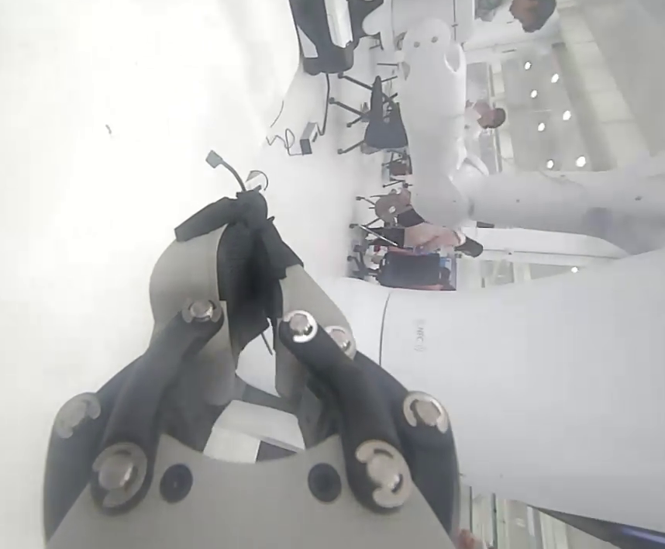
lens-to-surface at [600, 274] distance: 410 mm
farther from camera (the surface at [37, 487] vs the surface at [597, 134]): the surface at [597, 134]
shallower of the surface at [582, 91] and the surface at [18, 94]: the surface at [18, 94]
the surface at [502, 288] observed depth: 451 mm
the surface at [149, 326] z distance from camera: 342 mm
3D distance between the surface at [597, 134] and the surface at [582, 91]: 696 mm
